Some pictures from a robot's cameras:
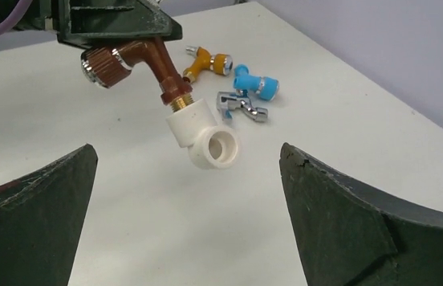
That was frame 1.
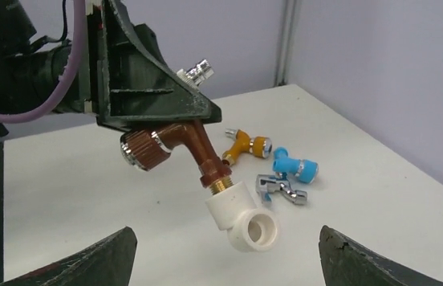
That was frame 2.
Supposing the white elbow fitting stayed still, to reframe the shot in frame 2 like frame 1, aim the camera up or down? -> Down
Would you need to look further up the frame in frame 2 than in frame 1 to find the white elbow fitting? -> No
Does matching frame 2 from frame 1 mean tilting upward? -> Yes
